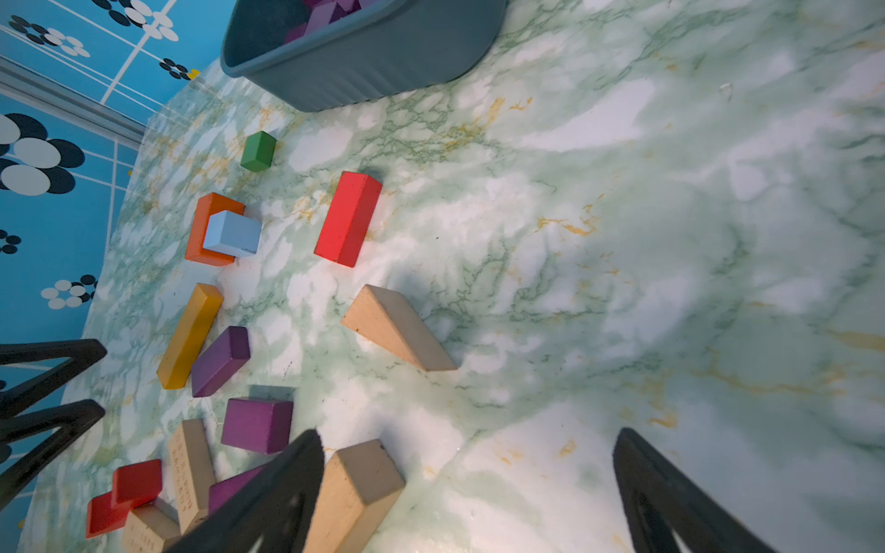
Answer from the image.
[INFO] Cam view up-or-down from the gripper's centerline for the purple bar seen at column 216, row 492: Down.
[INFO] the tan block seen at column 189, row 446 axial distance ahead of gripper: 10 cm.
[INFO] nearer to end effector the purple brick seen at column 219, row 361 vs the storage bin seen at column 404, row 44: The storage bin.
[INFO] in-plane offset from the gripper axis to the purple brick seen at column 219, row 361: 19 cm left; 8 cm down.
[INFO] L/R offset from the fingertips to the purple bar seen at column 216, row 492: 16 cm left.
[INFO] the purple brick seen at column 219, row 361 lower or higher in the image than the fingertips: Higher.
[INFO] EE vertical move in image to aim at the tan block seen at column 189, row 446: Down.
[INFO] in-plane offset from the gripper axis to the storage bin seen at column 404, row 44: 3 cm left; 12 cm up.
